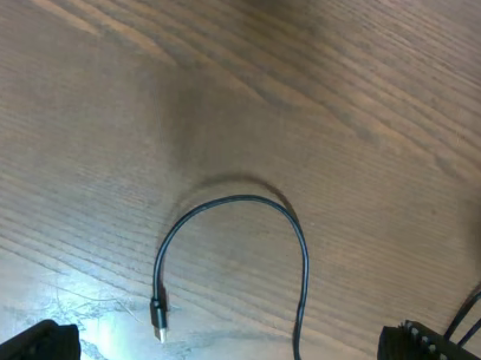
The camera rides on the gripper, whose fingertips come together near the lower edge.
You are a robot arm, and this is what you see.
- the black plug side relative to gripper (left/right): Left
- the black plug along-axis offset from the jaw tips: 16.3 cm
